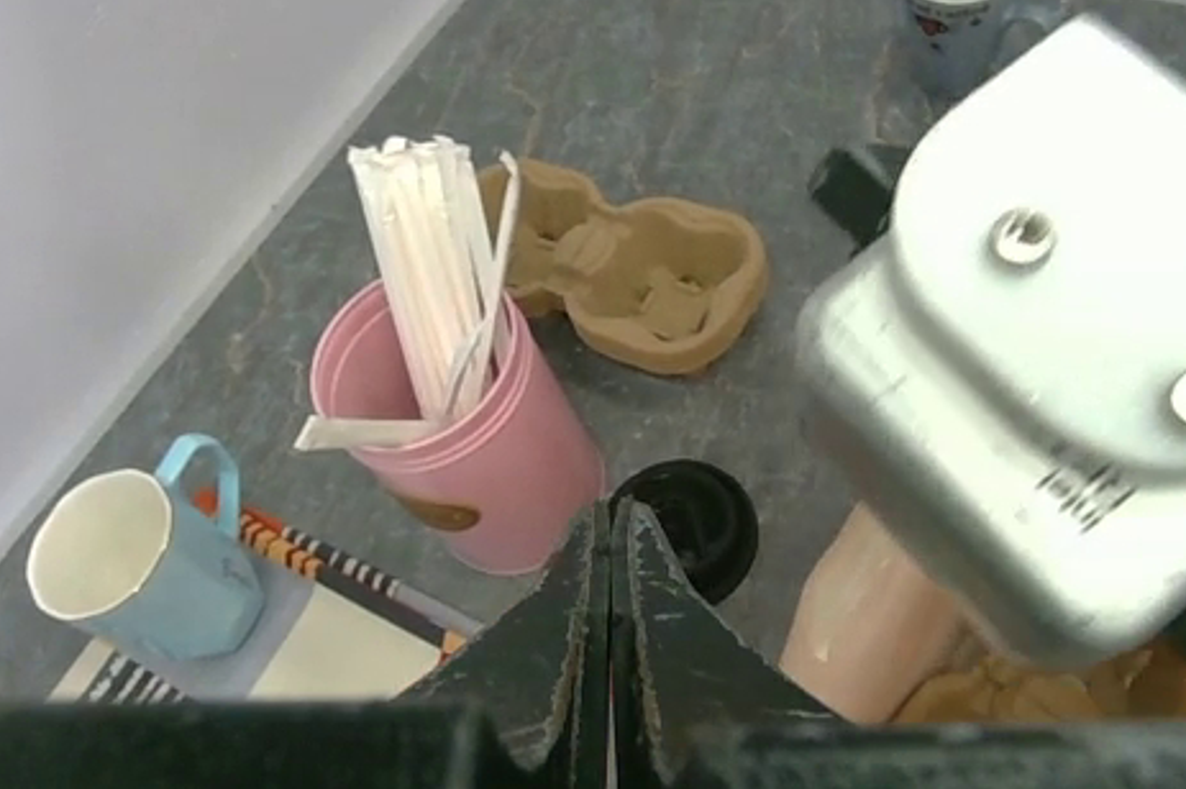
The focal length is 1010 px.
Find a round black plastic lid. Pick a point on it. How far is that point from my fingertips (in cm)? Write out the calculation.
Where the fingertips would meet: at (613, 523), depth ≈ 14.9 cm
Round black plastic lid: at (703, 508), depth ≈ 54.5 cm
Forward = object depth - fingertip depth = 54.5 - 14.9 = 39.6 cm
Right of the fingertips ≈ 4.4 cm
Down from the fingertips ≈ 4.1 cm
Total distance = √(forward² + right² + down²) = √(39.6² + 4.4² + 4.1²) = 40.1 cm
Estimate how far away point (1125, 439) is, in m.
0.079
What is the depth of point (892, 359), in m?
0.090
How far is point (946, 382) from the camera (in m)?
0.088
